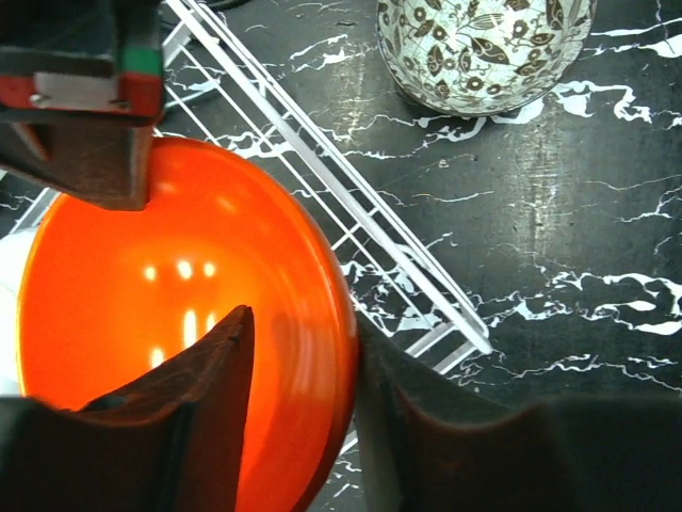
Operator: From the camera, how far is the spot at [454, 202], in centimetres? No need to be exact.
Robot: Around 33 centimetres
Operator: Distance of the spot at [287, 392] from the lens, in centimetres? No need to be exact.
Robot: Around 15 centimetres
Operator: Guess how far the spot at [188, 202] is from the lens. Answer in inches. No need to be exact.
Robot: Around 6 inches
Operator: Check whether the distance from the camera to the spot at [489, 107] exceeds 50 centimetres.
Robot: No
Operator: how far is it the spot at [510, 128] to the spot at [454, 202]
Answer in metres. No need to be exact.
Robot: Around 0.06 metres
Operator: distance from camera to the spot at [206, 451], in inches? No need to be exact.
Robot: Around 3 inches
